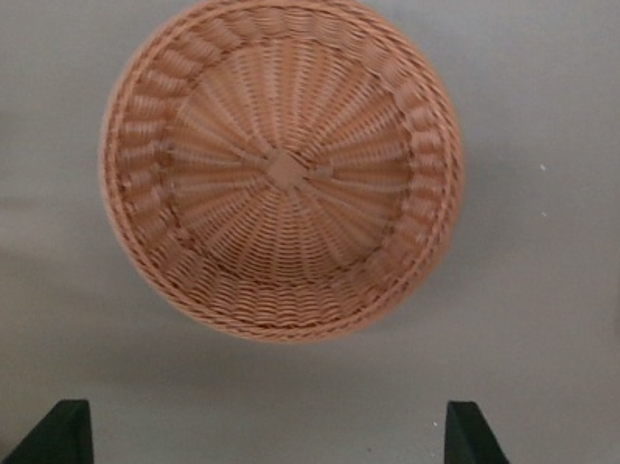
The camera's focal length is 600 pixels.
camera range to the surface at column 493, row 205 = 540 mm
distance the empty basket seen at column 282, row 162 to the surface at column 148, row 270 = 147 mm
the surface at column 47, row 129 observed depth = 543 mm
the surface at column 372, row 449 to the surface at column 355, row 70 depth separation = 122 mm
